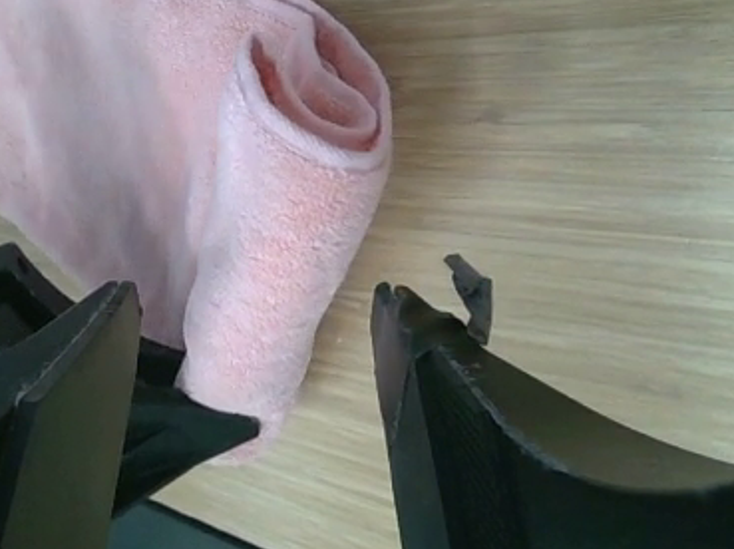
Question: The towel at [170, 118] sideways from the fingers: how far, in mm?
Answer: left: 38 mm

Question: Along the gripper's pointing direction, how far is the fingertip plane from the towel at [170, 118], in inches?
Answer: approximately 5.8 in

